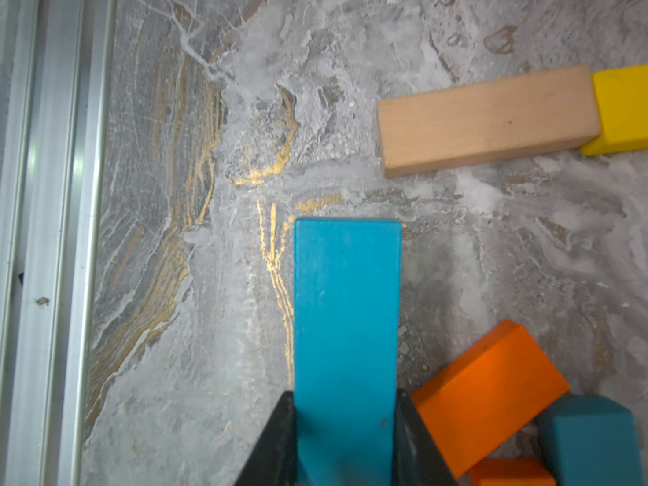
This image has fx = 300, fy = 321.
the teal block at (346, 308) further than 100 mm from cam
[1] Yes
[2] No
2
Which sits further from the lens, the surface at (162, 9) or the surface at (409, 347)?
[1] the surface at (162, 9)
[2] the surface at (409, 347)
1
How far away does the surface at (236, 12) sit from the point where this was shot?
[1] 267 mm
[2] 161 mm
2
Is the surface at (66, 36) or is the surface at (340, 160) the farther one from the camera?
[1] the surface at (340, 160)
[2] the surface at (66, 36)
2
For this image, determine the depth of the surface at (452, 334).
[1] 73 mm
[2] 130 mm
2
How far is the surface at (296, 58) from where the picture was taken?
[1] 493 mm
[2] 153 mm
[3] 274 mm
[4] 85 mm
2
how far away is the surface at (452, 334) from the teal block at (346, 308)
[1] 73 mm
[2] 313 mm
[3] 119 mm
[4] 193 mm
1
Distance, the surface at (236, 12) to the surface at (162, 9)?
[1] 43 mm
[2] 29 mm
1
